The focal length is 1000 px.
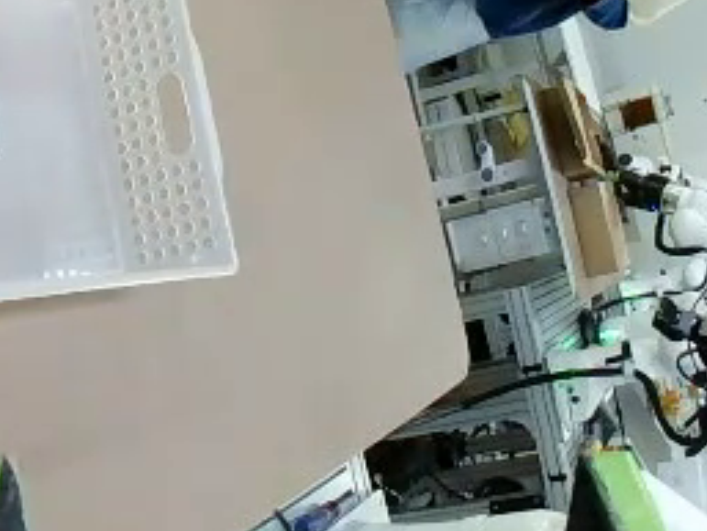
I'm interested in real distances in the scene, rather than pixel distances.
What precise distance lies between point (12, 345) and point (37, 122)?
13.9 cm

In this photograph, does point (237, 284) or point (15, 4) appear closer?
point (15, 4)

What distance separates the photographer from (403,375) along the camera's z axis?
1.030 meters

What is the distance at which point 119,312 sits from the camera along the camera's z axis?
0.600m

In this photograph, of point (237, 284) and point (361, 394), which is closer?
point (237, 284)

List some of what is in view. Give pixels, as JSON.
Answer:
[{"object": "basket", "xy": [155, 89]}]

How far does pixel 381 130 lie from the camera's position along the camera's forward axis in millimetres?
1126

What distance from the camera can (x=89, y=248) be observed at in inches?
23.07

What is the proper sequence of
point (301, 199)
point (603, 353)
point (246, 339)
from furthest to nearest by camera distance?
point (603, 353) > point (301, 199) > point (246, 339)

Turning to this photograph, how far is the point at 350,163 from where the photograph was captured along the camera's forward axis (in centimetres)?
101.6

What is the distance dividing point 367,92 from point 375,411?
0.376m

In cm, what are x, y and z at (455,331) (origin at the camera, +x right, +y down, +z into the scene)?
(12.7, 8.3, 123.8)

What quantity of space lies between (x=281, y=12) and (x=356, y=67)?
0.173 metres

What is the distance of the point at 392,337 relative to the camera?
102.0 centimetres

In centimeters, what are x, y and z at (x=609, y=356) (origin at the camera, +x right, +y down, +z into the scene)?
(68.1, 24.7, 259.3)

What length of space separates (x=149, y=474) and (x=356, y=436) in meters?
0.323

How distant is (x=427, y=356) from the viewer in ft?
3.663

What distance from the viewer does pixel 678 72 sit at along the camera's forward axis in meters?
4.646
